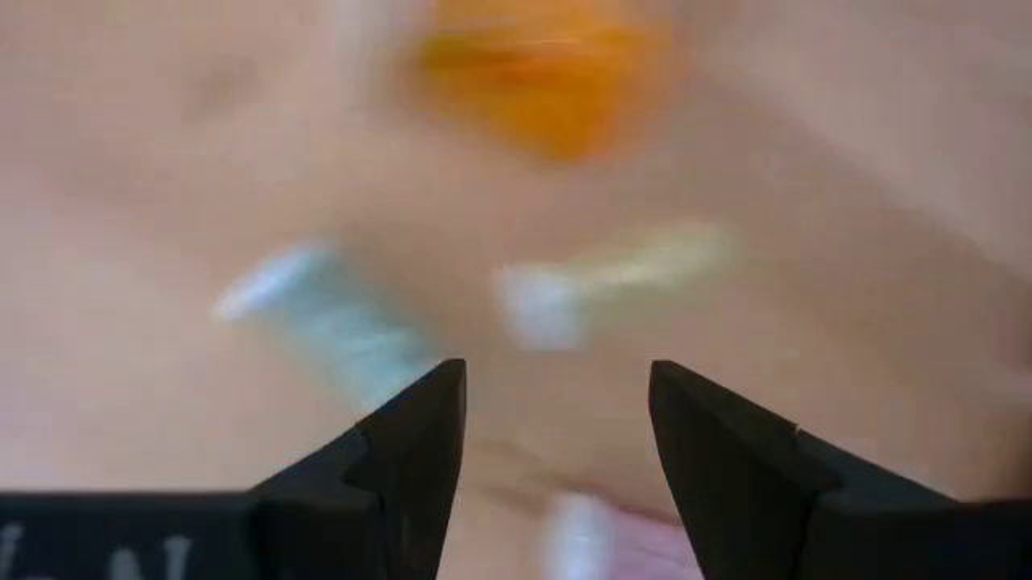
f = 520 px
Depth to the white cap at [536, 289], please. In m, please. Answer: 0.169 m.
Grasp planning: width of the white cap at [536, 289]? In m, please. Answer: 0.024 m.
